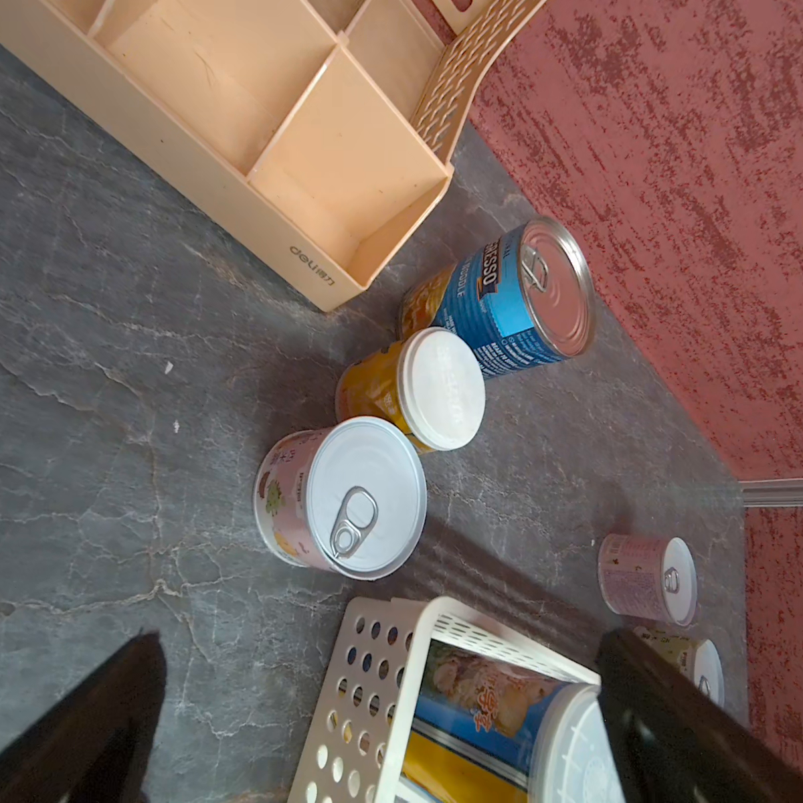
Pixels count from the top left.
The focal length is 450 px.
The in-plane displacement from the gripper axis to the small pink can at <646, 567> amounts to 25 cm right and 24 cm down.
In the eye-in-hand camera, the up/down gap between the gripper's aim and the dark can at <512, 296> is 2 cm up.
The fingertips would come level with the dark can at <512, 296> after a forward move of 19 cm.
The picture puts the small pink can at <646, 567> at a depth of 43 cm.
